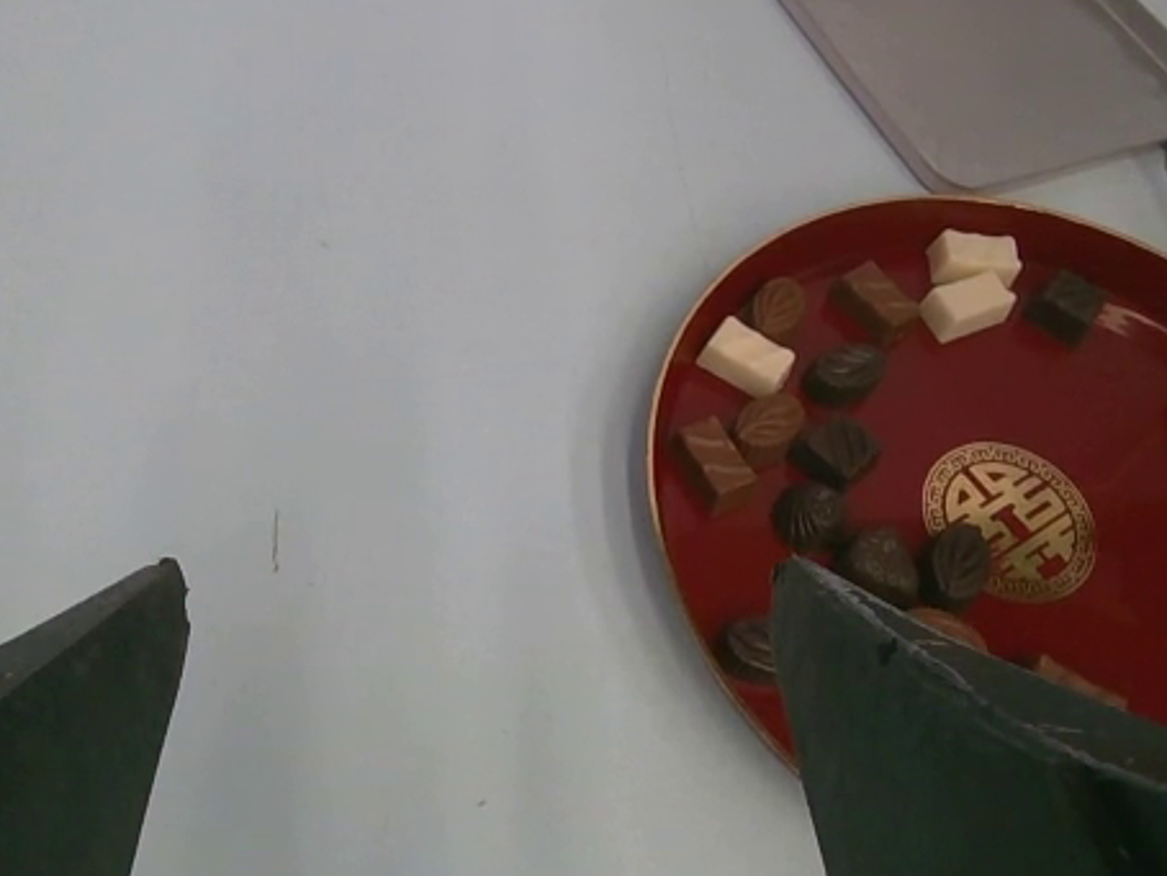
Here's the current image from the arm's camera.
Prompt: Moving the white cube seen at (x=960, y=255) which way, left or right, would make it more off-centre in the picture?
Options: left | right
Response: right

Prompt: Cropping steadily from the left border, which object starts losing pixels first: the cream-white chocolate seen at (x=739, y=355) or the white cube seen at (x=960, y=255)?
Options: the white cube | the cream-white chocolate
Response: the cream-white chocolate

